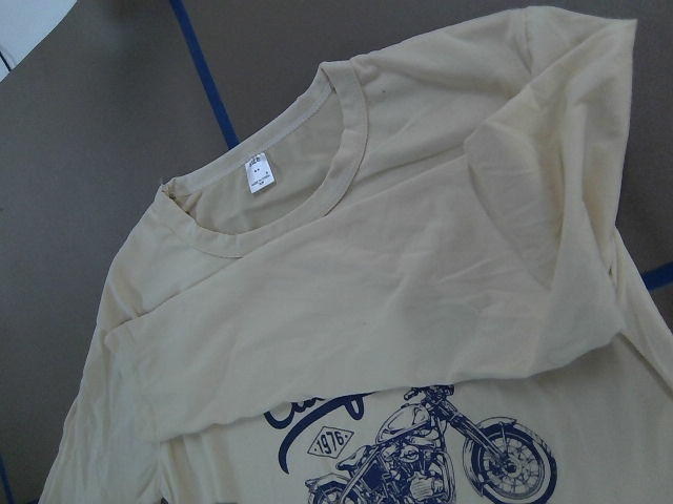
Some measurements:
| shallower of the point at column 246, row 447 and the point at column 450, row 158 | the point at column 450, row 158 |
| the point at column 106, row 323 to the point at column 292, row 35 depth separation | 6.6 centimeters |
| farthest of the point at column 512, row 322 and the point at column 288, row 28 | the point at column 288, row 28 |
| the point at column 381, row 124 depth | 32.1 centimeters |
